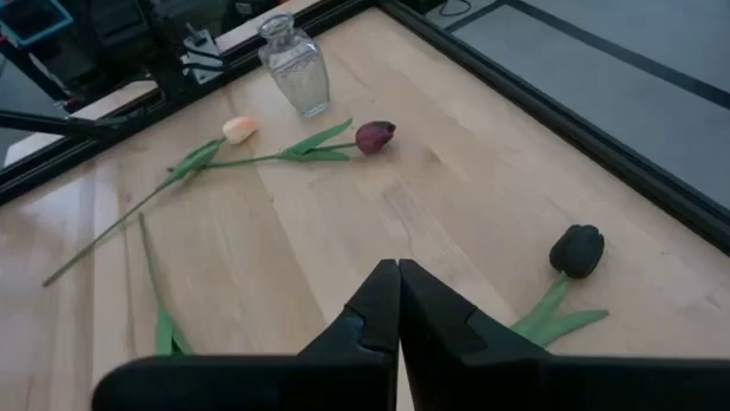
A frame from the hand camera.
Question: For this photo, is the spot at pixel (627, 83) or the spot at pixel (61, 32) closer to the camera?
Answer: spot at pixel (627, 83)

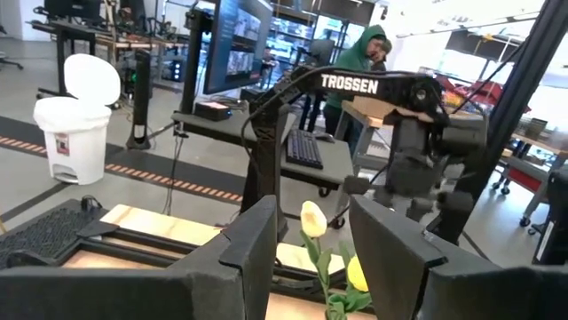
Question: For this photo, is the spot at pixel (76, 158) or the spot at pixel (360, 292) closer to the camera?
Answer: spot at pixel (360, 292)

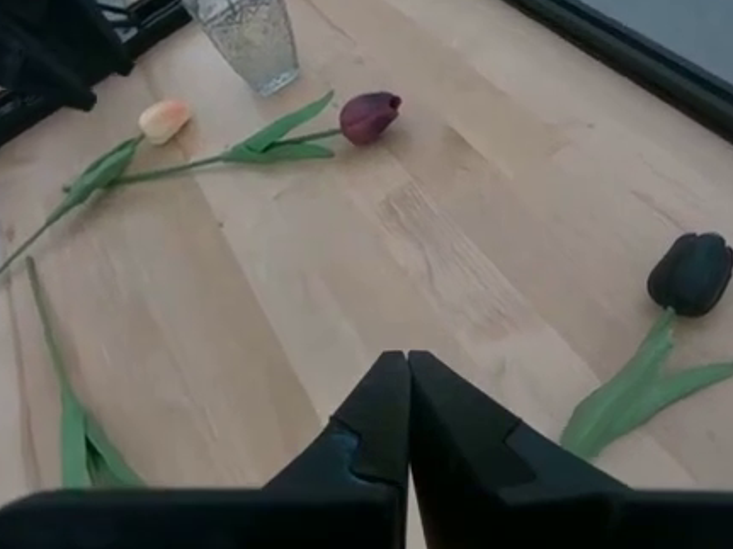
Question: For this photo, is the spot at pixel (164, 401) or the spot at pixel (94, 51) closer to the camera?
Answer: spot at pixel (94, 51)

